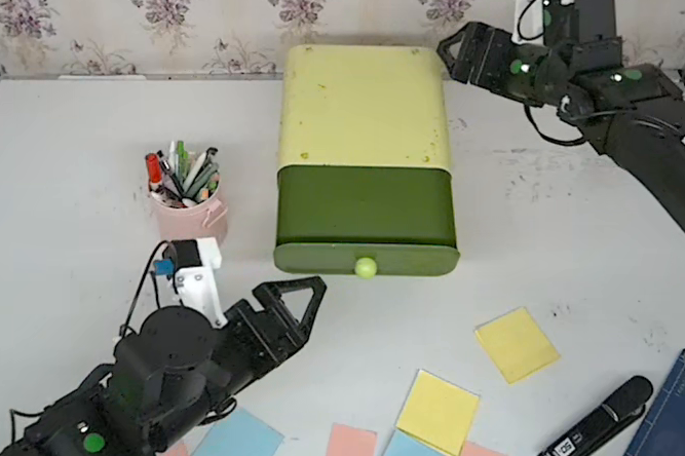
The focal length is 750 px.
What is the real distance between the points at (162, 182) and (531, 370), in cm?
51.4
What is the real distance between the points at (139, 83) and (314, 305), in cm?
67.4
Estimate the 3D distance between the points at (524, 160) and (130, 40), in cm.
65.1
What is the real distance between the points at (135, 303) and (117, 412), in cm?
9.9
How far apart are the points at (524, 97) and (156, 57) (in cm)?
66.3
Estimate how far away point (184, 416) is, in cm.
61.3
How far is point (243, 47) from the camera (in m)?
1.23
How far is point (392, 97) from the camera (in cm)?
89.8
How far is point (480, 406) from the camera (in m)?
0.88
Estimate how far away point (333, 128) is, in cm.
87.9
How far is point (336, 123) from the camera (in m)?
0.87
